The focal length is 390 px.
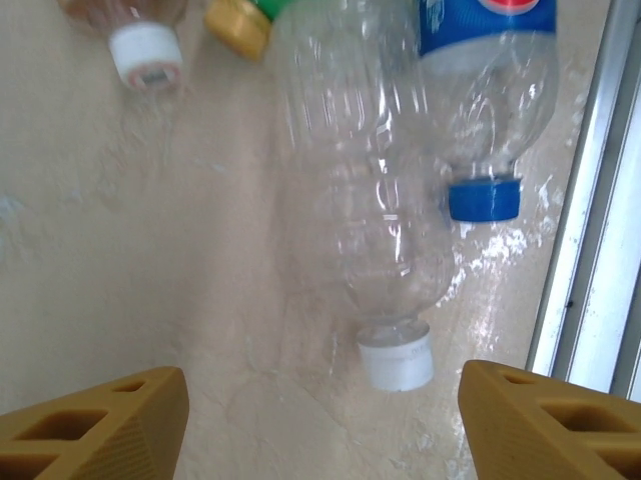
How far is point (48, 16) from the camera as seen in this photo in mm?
218

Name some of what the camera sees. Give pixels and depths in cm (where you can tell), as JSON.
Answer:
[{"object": "blue-labelled bottle", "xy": [486, 60], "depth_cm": 15.1}, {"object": "white cap", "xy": [398, 361], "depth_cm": 16.1}, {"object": "clear bottle", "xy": [371, 200]}]

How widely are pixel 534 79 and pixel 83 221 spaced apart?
0.233m

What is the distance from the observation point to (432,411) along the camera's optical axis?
0.667 feet

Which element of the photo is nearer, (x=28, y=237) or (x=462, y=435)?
(x=462, y=435)

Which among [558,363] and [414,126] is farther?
[558,363]

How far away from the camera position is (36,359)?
224mm

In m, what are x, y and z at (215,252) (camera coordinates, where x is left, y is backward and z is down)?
(0.055, -0.212, 0.008)

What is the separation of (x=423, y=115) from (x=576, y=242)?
0.335 ft

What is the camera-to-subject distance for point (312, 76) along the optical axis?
0.520 feet

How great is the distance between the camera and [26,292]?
0.735 ft

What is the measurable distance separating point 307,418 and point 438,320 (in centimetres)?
8.7

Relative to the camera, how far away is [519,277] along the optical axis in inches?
7.78

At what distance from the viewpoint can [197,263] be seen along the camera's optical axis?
0.699 feet

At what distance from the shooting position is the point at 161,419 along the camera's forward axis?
81mm

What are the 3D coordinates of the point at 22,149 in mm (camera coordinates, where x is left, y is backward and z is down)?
(169, -222, -51)

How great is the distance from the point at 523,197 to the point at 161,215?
0.191 meters

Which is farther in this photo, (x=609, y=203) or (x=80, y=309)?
(x=80, y=309)
